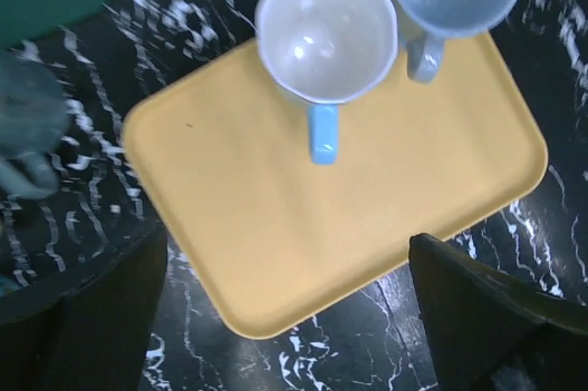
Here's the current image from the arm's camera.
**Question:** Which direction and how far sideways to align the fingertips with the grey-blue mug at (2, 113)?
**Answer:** left: 19.1 centimeters

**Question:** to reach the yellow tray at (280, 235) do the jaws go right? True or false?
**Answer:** false

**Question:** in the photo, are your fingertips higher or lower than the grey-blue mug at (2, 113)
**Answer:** lower

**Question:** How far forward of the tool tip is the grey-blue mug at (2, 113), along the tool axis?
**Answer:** 13.5 centimeters

